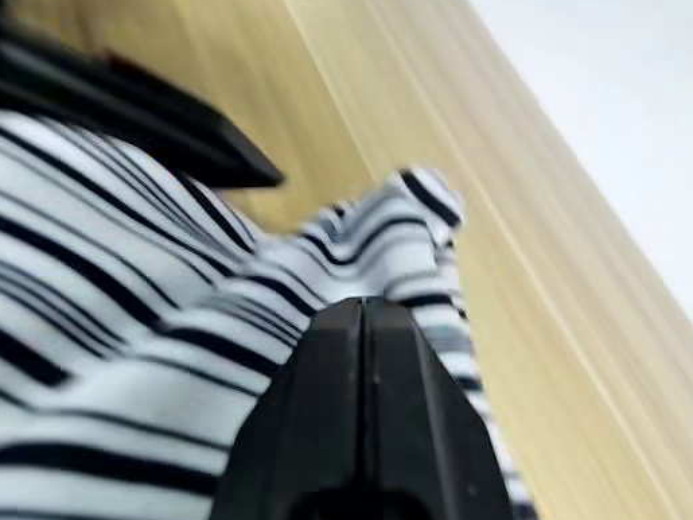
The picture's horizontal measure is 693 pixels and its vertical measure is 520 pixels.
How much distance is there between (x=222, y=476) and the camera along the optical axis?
0.057m

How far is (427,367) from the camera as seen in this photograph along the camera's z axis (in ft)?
0.214

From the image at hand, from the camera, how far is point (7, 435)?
0.098m

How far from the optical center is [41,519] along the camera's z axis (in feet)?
0.300

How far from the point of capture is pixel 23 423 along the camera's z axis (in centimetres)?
10.1

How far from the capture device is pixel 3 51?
114 millimetres

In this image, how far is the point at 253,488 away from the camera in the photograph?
54 mm

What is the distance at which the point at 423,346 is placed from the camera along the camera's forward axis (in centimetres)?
6.9
